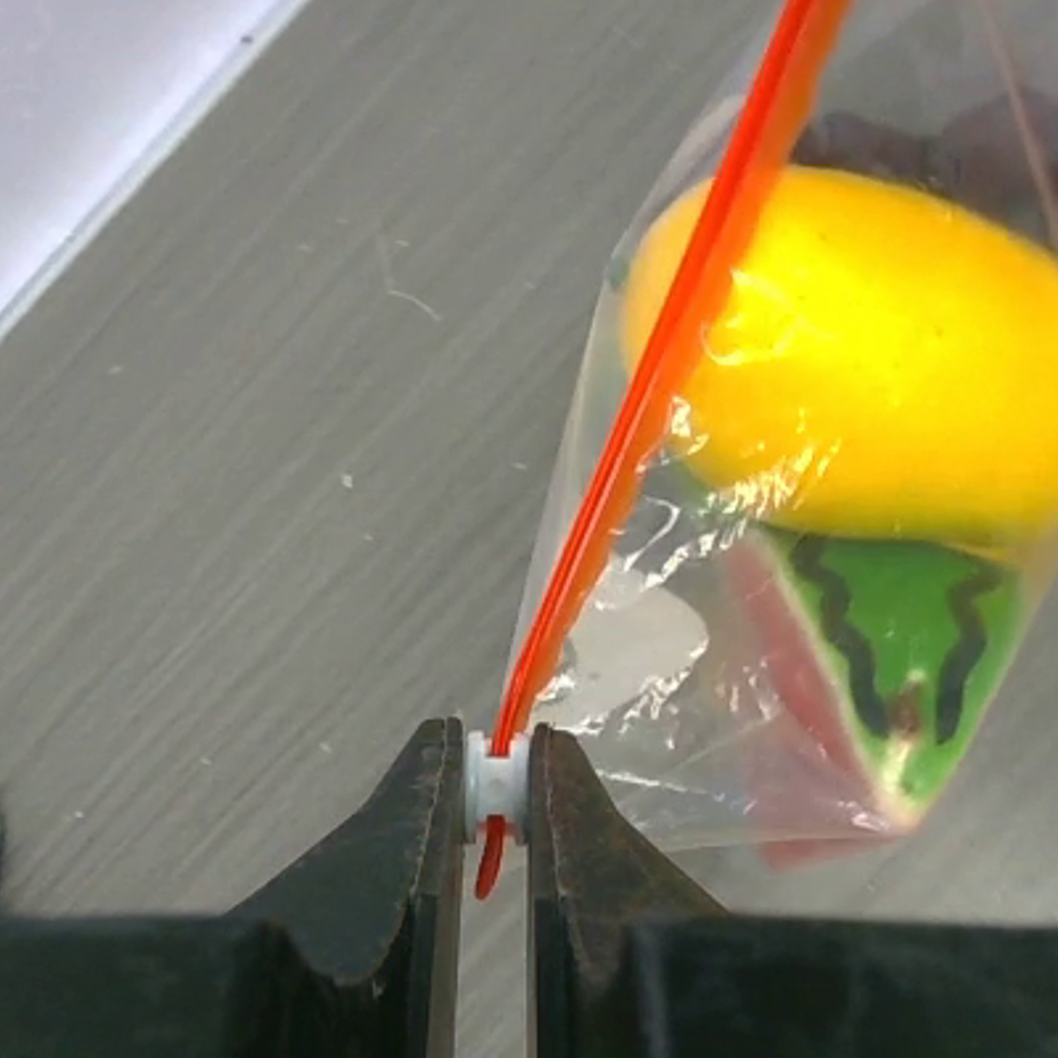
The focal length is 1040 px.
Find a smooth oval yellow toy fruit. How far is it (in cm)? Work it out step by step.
Position in the image: (908, 374)
Edges: (846, 534), (993, 223)
Span in the image = √((993 − 846)² + (534 − 223)²) = 344 px
Actual span ≈ 6.5 cm
Depth = focal length × actual span / span in the image = 1040 × 6.5 / 344 = 19.7 cm
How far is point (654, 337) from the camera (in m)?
0.177
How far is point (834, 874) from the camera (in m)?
0.347
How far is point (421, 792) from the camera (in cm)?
11.6
